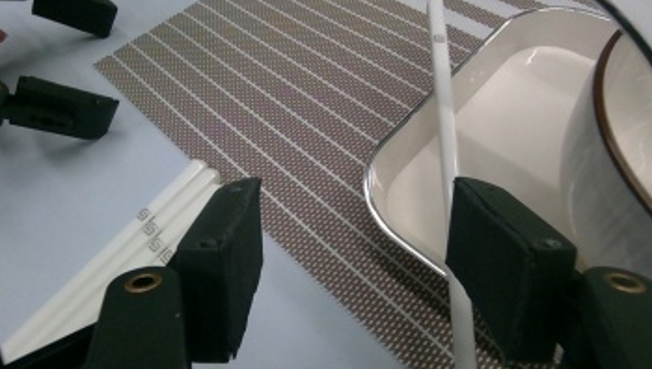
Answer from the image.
- estimated depth of the spoon at (x=647, y=36): 4.1 inches
- the point at (x=163, y=79) z distance from camera: 8.7 inches
- the spoon at (x=647, y=36) ↔ the point at (x=397, y=237) distance: 3.4 inches
- measured depth of the point at (x=528, y=30): 7.7 inches
- the point at (x=313, y=314) distance from viewpoint: 5.7 inches
- the point at (x=585, y=38)/the point at (x=397, y=237) closer to camera: the point at (x=397, y=237)
